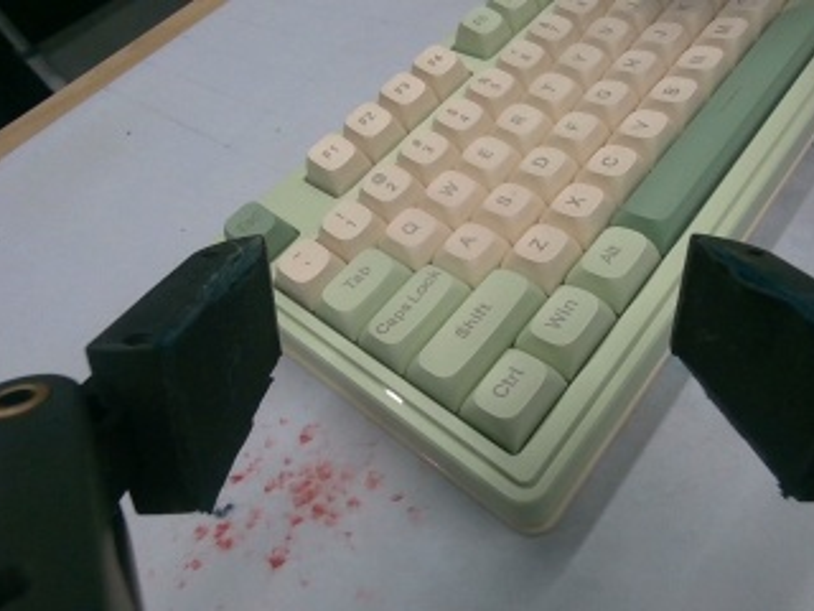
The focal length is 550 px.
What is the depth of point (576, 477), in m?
0.136
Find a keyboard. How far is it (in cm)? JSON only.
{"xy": [588, 133], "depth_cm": 17.8}
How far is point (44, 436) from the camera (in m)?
0.063
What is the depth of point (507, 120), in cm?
18.8
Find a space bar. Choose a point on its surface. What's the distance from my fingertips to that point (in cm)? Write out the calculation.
Where the fingertips would meet: pixel (472, 282), depth: about 10.8 cm
Space bar: pixel (662, 204), depth: about 15.6 cm
Ahead = object depth - fingertip depth = 15.6 - 10.8 = 4.8 cm
Right of the fingertips: about 5.6 cm
Down from the fingertips: about -2.4 cm
Total distance = sqrt(ahead^2 + right^2 + down^2) = sqrt(4.8^2 + 5.6^2 + (-2.4)^2) = 7.8 cm
